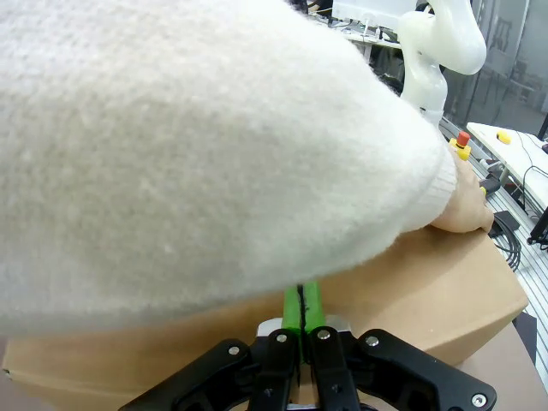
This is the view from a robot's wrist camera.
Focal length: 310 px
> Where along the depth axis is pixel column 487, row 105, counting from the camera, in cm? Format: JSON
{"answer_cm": 252.6}
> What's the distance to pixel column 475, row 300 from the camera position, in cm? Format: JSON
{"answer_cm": 17.2}
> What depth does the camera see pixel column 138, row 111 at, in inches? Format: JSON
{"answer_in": 2.6}
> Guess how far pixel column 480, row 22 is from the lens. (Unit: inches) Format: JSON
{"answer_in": 90.3}
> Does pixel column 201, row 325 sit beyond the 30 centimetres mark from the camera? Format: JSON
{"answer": false}
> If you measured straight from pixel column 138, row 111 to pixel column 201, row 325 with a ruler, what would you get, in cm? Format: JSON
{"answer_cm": 12.3}
